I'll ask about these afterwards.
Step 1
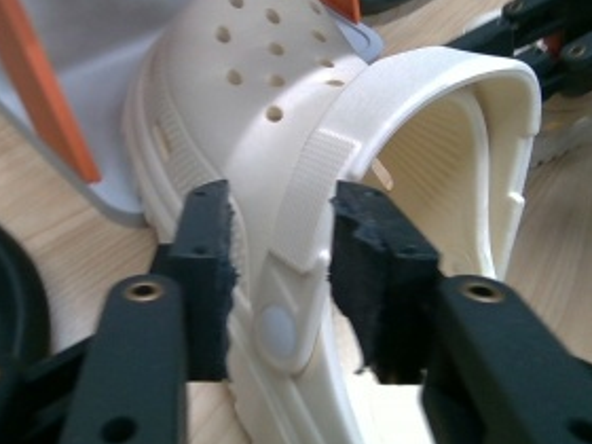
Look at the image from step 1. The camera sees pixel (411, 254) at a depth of eight centimetres.
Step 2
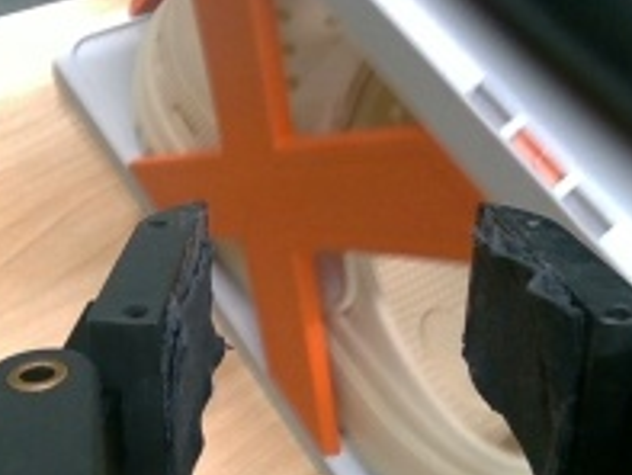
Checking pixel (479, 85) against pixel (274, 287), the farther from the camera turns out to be pixel (274, 287).
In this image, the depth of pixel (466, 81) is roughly thirteen centimetres.
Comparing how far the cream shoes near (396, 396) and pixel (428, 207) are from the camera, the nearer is pixel (428, 207).
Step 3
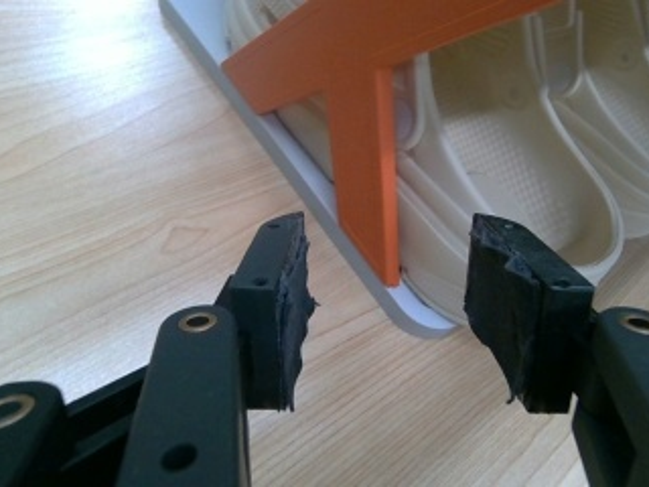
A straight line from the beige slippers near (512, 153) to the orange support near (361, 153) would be eight centimetres long.
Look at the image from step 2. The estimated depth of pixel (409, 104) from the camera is fourteen centimetres.
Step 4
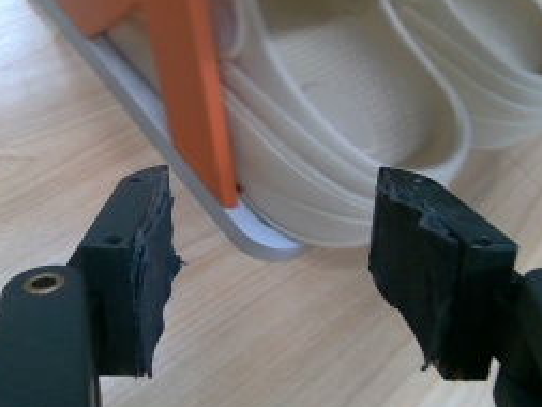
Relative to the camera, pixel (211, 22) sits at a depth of sixteen centimetres.
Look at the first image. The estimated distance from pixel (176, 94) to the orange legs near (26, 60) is six centimetres.
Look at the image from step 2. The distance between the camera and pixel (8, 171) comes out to twenty-nine centimetres.
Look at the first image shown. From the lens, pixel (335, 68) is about eighteen centimetres away.
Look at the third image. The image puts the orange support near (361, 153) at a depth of seventeen centimetres.
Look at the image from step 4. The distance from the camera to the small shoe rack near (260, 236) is nineteen centimetres.
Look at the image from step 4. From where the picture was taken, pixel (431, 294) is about eight centimetres away.
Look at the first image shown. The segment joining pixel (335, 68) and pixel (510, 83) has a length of six centimetres.
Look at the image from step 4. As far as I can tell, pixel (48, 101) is twenty centimetres from the camera.
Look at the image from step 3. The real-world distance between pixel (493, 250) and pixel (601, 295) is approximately twenty centimetres.
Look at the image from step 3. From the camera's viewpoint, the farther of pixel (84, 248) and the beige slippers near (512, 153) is the beige slippers near (512, 153).
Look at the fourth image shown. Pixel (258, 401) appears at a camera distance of seventeen centimetres.
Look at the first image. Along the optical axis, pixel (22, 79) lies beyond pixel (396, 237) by nine centimetres.
